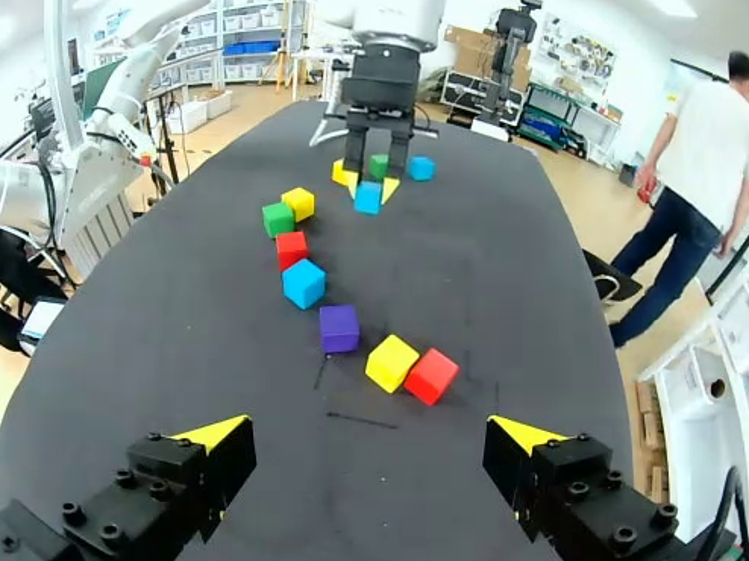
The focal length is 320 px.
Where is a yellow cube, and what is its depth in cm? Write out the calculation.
Location: (393, 358)
Edge pixels: (375, 383), (405, 343)
Apparent size = √((405 - 375)² + (383 - 343)²) = 50 px
Real size ≈ 4.2 cm
Depth = focal length · real size / apparent size = 320 · 4.2 / 50 = 26.9 cm
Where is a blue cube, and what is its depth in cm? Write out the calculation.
Location: (305, 278)
Edge pixels: (289, 298), (319, 267)
Apparent size = √((319 - 289)² + (298 - 267)²) = 43 px
Real size ≈ 4.1 cm
Depth = focal length · real size / apparent size = 320 · 4.1 / 43 = 30.5 cm
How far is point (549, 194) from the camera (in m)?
0.568
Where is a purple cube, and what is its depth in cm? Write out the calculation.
Location: (338, 319)
Edge pixels: (338, 307), (342, 352)
Apparent size = √((342 - 338)² + (352 - 307)²) = 45 px
Real size ≈ 3.9 cm
Depth = focal length · real size / apparent size = 320 · 3.9 / 45 = 27.7 cm
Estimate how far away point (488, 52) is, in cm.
252.7
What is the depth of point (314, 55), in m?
1.692
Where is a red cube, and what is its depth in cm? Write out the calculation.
Location: (434, 373)
Edge pixels: (416, 396), (446, 356)
Apparent size = √((446 - 416)² + (396 - 356)²) = 50 px
Real size ≈ 4.1 cm
Depth = focal length · real size / apparent size = 320 · 4.1 / 50 = 26.2 cm
